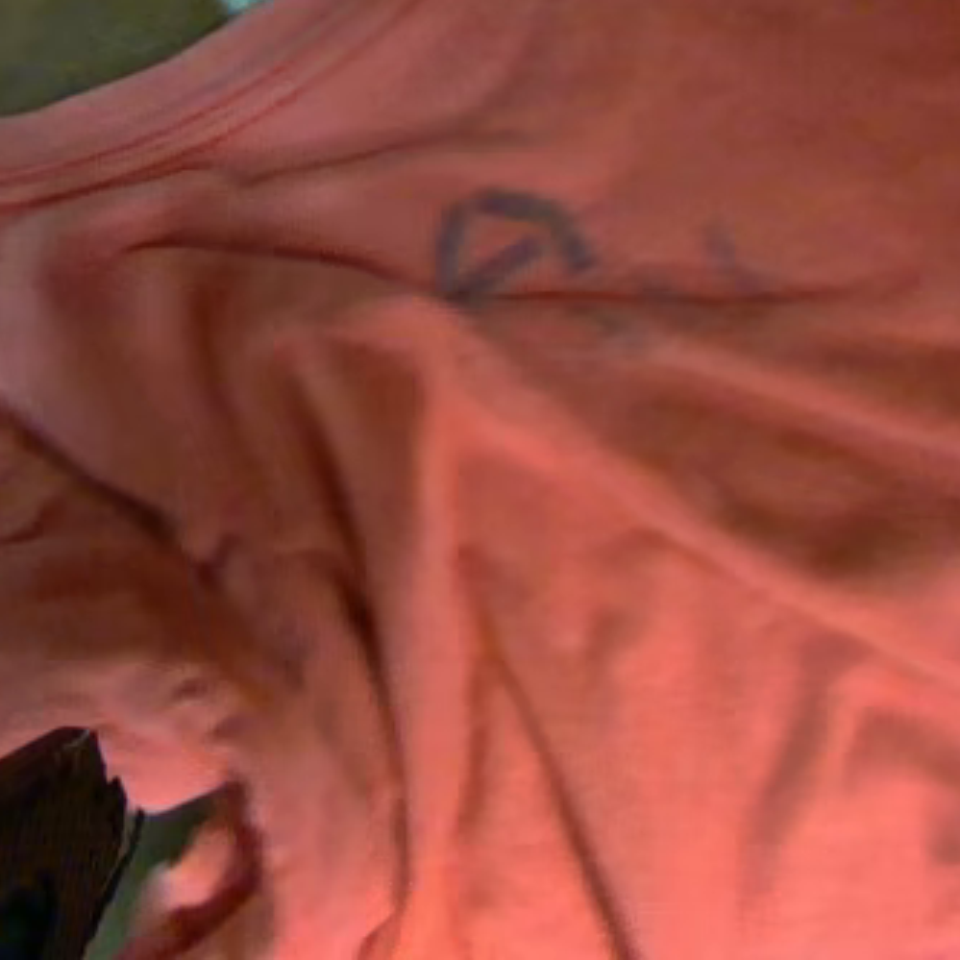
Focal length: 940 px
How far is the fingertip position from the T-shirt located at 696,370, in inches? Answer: I estimate 5.0 in.
